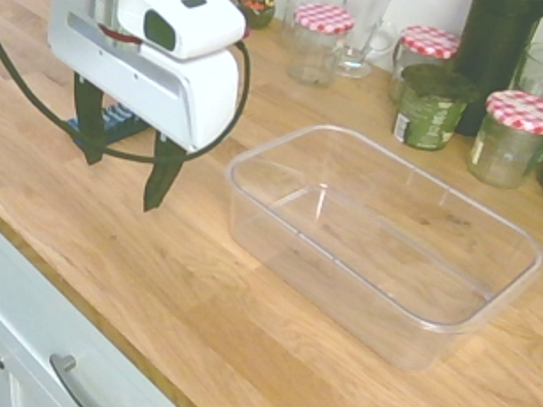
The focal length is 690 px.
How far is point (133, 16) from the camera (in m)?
0.499
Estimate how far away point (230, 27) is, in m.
0.501
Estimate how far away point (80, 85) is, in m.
0.629
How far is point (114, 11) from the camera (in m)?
0.507
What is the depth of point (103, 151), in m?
0.671
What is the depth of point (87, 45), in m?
0.586
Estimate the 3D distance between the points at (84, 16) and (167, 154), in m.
0.136
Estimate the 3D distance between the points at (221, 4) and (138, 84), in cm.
9.3
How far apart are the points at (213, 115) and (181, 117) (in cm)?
2.7
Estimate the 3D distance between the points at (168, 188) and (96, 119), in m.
0.096
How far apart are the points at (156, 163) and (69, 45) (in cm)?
13.1
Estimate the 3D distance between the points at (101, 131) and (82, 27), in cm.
10.7
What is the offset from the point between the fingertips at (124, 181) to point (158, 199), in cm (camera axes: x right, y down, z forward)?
3.3, 1.7, -3.5
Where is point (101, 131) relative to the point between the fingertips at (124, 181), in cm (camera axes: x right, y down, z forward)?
-2.2, -4.7, 0.2
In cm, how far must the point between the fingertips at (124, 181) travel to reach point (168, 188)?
5.5
